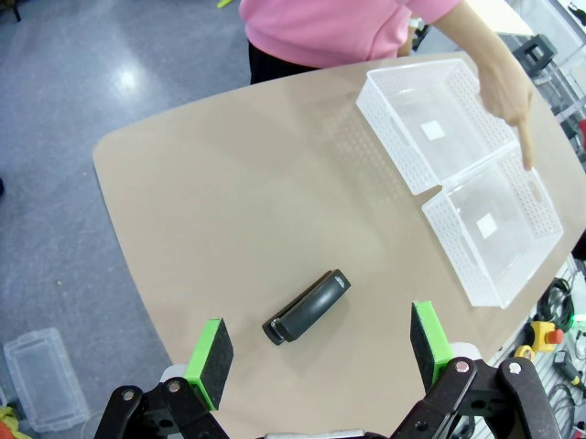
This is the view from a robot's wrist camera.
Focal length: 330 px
What distance separates pixel x=548, y=85 from the camera?
a. 6.7 feet b. 9.8 feet c. 4.6 feet

a. 6.7 feet

How much deeper does pixel x=106, y=92 sit in the image than pixel x=101, y=221?
a. 1.6 feet b. 0.6 feet c. 2.7 feet d. 1.0 feet

b. 0.6 feet

I want to know how far pixel x=212, y=258 is from the camera.
a. 1.4 feet b. 0.8 feet

a. 1.4 feet

So is pixel x=133, y=300 further from the camera than 2 feet, would you say?
a. Yes b. No

a. Yes

How far is pixel x=544, y=200 from where the picture was taken?
a. 1.8 feet b. 9.0 feet c. 5.3 feet d. 3.1 feet

a. 1.8 feet

